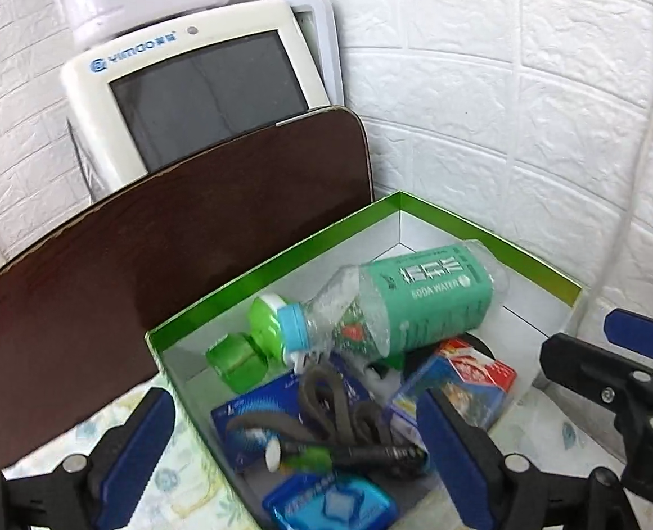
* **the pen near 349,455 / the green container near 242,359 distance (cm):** 11.8
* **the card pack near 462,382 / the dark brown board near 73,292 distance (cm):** 26.0
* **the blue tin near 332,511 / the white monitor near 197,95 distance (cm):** 29.4
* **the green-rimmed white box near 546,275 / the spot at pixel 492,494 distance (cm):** 23.3
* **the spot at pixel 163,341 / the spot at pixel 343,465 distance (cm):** 16.4
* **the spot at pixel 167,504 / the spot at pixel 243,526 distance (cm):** 6.0
